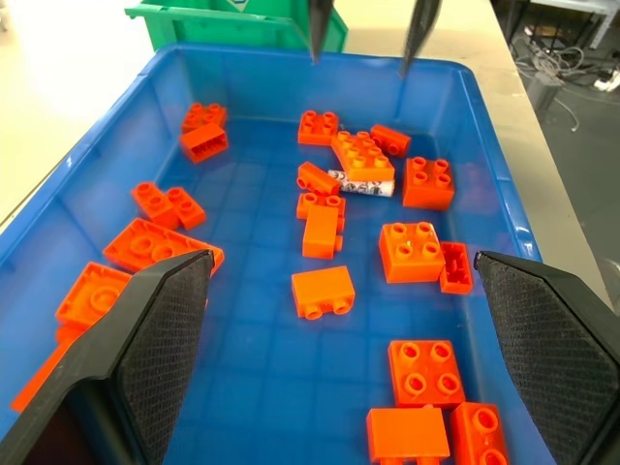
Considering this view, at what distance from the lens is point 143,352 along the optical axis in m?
0.063

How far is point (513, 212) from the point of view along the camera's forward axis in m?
0.178

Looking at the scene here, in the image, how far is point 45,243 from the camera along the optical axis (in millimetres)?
180

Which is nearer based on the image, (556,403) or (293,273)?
(556,403)

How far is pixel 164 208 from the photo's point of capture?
0.236m

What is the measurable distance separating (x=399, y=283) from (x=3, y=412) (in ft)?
0.656

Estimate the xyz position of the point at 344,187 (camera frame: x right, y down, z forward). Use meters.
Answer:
(0.024, -0.033, 0.266)

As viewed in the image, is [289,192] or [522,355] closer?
[522,355]

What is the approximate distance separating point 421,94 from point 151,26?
0.746 ft

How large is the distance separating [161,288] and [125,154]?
197 millimetres

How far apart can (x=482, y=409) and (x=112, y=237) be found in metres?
0.214

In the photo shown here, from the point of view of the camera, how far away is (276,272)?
0.739ft

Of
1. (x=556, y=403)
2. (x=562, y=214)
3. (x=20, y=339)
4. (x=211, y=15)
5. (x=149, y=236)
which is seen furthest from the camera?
(x=211, y=15)

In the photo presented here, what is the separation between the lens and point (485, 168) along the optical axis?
0.673 ft

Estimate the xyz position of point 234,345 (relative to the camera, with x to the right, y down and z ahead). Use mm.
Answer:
(-39, 57, 196)

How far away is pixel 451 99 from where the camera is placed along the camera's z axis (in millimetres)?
276

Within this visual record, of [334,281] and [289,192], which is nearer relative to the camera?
[334,281]

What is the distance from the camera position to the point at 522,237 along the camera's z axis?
0.167 meters

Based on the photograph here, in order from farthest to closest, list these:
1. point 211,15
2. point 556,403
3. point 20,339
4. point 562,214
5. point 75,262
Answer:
point 211,15
point 562,214
point 75,262
point 20,339
point 556,403

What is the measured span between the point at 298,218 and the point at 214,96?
0.146 meters

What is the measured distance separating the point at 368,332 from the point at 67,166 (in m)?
0.178

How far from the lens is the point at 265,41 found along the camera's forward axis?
306mm

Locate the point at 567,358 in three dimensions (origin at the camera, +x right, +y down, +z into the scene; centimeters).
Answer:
(4.5, 2.2, 6.6)
